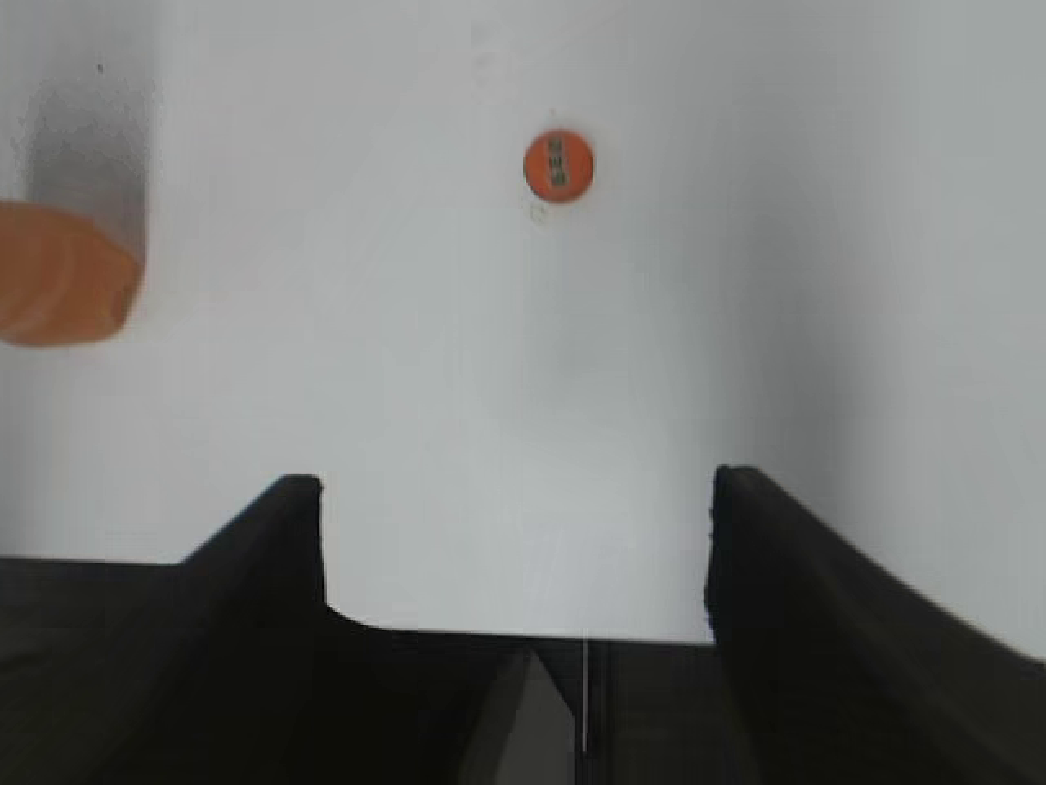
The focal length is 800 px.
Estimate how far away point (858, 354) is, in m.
0.302
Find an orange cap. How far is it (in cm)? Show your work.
Location: (561, 162)
Edge pixels: (559, 130), (559, 201)
Span in pixels = 201 - 130 = 71 px
Physical span: about 2.7 cm
Distance = focal length * physical span / span in pixels = 800 * 2.7 / 71 = 30.4 cm
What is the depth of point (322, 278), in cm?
32.2
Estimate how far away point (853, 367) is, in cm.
30.2
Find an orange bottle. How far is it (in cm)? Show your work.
Location: (67, 278)
Edge pixels: (71, 215), (71, 342)
Span in pixels = 342 - 215 = 127 px
Physical span: about 4.9 cm
Distance = focal length * physical span / span in pixels = 800 * 4.9 / 127 = 30.9 cm
